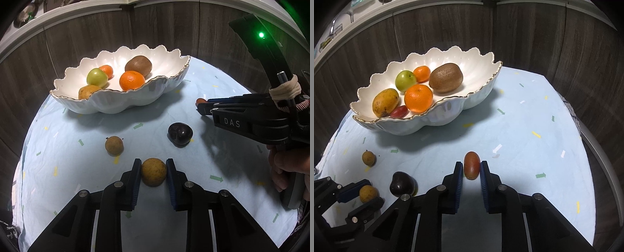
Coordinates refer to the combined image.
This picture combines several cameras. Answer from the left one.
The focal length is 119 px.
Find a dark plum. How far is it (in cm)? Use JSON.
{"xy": [180, 133], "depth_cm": 13.0}
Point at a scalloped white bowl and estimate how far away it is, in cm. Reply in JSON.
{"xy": [120, 100], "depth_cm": 13.1}
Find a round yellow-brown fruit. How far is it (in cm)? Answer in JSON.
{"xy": [153, 172], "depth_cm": 10.1}
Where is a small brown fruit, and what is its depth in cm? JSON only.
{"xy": [113, 146], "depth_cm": 12.9}
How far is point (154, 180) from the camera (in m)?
0.101
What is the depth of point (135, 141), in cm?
15.1
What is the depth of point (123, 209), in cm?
6.2
